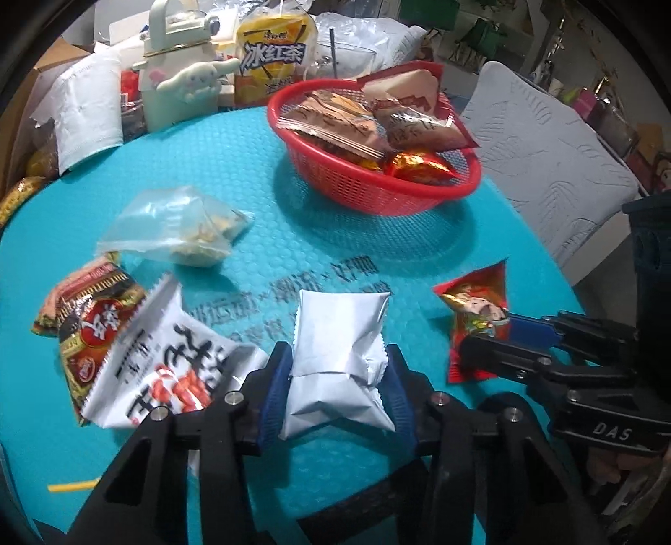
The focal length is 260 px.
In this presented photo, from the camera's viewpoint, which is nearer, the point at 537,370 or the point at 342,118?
the point at 537,370

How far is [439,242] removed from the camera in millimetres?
193

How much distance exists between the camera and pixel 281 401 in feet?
0.291

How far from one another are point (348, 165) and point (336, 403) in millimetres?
115

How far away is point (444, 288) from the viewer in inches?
5.39

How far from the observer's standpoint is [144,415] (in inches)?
2.79

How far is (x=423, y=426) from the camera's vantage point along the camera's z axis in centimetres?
6.7

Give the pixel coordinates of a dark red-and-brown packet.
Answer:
(84,331)

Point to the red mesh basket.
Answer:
(377, 188)

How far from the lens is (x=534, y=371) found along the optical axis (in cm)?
8.6

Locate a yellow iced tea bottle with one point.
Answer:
[272, 54]

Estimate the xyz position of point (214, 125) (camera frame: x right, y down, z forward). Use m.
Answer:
(-0.122, -0.161, 0.206)

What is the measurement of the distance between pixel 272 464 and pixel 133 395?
0.069 meters

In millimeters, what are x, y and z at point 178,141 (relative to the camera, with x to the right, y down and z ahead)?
(-152, -139, 188)

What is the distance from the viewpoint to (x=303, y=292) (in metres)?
0.120

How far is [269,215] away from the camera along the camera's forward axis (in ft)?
0.573

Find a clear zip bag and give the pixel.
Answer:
(176, 229)

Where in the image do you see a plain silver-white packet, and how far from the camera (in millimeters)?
(339, 335), 103 millimeters

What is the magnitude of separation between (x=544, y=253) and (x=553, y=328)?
159mm

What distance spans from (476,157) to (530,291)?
130mm

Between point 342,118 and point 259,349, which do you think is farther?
point 342,118
